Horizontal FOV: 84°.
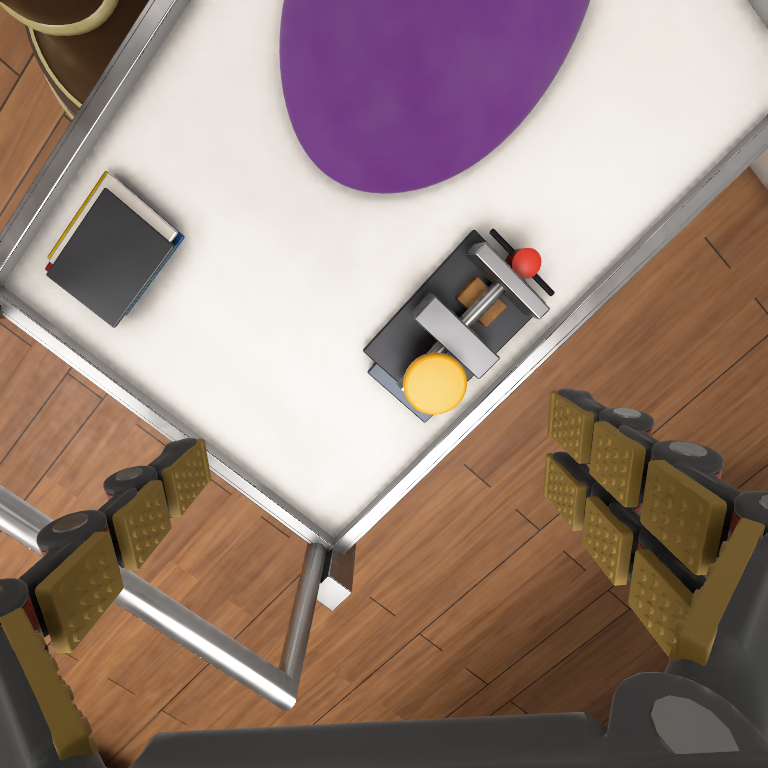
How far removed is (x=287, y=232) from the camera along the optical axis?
435 millimetres

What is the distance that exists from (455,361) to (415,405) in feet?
0.182

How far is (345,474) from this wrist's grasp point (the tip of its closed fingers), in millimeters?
358

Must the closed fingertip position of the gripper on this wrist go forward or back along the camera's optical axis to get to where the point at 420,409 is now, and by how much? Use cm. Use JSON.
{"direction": "forward", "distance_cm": 23.4}

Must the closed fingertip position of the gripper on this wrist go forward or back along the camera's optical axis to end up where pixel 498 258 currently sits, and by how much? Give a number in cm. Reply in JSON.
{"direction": "forward", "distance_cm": 22.0}

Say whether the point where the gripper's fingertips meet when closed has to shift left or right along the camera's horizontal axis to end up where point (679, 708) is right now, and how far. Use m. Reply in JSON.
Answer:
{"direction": "right", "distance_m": 0.035}

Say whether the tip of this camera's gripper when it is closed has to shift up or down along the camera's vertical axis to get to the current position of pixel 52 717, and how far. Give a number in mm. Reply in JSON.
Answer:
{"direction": "down", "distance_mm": 23}

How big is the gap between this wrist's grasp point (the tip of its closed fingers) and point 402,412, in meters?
0.325

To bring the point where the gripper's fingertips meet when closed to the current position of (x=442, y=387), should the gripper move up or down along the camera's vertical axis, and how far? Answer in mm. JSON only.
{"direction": "up", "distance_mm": 23}

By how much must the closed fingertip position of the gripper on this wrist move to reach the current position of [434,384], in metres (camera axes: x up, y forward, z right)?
(0.026, 0.227, 0.050)

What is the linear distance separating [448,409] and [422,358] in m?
0.056

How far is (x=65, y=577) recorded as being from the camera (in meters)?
0.093

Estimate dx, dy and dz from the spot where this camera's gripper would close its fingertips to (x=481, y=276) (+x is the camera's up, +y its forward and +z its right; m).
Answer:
(0.137, 0.271, 0.103)

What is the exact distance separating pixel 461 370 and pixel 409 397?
0.178ft

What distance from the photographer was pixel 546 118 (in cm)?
40.9

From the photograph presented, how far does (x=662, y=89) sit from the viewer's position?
40.3cm

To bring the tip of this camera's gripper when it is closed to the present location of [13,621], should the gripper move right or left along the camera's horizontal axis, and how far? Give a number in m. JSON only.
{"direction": "left", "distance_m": 0.068}

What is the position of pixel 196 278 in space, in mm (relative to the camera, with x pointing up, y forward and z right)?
(112, 447, -198)

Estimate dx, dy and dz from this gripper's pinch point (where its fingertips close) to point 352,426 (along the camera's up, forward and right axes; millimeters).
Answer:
(-24, 328, -34)

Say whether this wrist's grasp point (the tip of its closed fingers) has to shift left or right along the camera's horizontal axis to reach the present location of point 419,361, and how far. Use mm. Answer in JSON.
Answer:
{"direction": "right", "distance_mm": 35}
